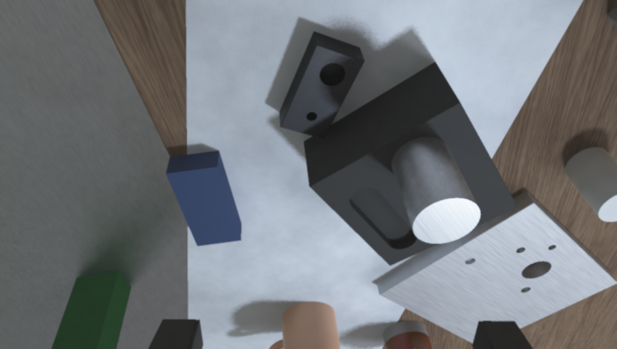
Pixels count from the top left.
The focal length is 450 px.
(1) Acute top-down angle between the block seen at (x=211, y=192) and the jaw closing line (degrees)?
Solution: 83°.
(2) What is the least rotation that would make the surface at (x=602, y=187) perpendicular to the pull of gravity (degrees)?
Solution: 90°.
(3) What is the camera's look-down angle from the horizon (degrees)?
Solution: 48°.
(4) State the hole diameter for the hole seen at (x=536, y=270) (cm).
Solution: 3.2cm.
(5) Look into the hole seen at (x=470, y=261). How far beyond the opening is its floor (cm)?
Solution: 0.4cm.
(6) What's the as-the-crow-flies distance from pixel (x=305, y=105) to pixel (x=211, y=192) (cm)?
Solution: 11.0cm.
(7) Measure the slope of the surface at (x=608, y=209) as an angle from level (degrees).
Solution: 0°.
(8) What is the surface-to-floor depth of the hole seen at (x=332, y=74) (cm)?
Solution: 1.3cm.
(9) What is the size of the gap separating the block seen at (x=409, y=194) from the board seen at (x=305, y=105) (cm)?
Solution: 0.6cm.
